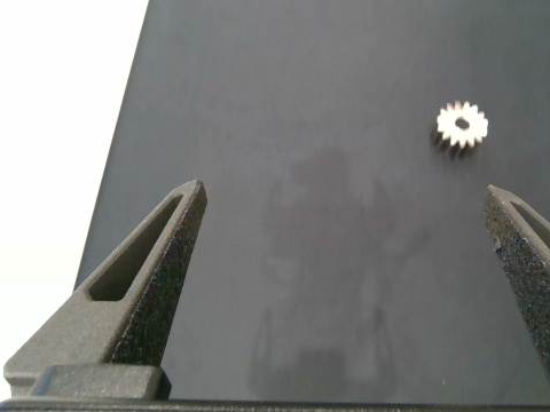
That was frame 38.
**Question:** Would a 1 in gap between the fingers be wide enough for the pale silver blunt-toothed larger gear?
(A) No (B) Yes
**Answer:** (A)

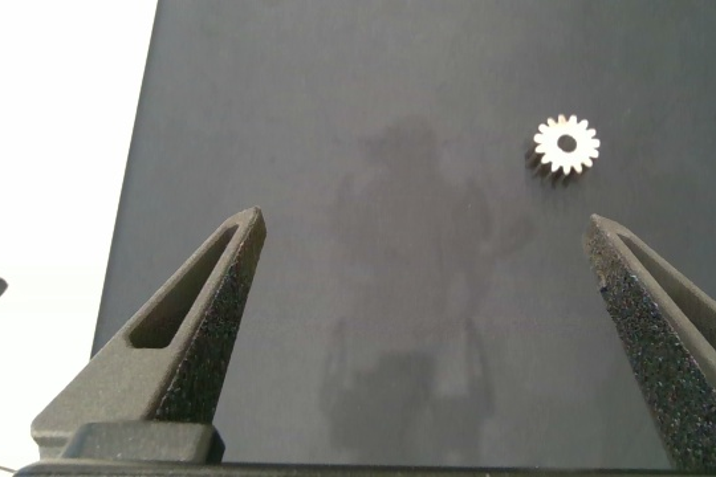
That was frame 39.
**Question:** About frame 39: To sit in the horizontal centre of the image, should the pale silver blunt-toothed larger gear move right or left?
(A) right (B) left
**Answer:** (B)

